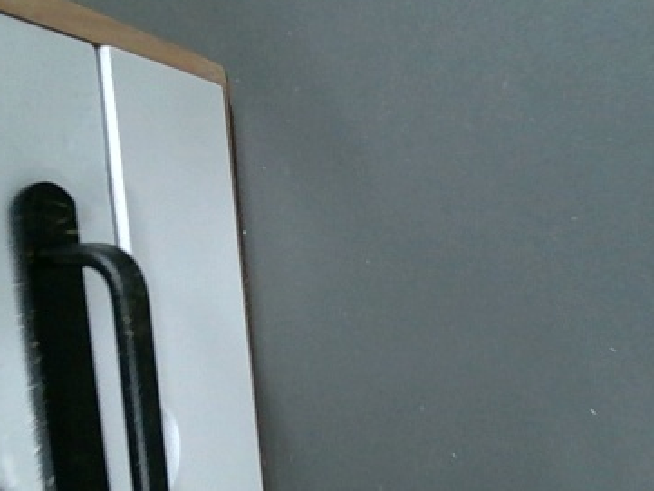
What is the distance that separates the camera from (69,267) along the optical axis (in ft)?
0.750

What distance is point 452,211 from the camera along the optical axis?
13.81 inches

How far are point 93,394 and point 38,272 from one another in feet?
0.150

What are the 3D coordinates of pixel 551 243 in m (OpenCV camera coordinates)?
(0.108, 0.000, 0.338)

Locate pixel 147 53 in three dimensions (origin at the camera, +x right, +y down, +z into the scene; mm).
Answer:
(-76, -81, 303)

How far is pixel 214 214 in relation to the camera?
1.131 feet

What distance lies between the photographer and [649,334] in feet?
1.071

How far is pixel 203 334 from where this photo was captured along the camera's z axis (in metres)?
0.323

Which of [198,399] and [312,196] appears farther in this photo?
[312,196]

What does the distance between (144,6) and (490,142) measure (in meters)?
0.202

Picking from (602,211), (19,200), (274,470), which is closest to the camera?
(19,200)

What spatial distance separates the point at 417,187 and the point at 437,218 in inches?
0.72

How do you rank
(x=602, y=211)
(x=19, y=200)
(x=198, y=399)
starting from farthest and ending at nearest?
(x=602, y=211) > (x=198, y=399) > (x=19, y=200)

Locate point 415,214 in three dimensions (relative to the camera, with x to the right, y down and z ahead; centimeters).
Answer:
(4.5, -1.5, 35.6)

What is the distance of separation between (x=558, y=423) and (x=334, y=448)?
118 mm

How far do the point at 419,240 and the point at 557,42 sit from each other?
0.112m

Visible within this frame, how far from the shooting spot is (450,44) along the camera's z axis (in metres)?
0.347

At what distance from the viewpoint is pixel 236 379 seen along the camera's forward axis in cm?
35.2

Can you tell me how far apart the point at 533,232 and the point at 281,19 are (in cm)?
16.8

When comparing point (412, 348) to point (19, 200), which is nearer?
point (19, 200)

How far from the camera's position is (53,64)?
0.242m

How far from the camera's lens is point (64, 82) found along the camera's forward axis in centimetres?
24.7
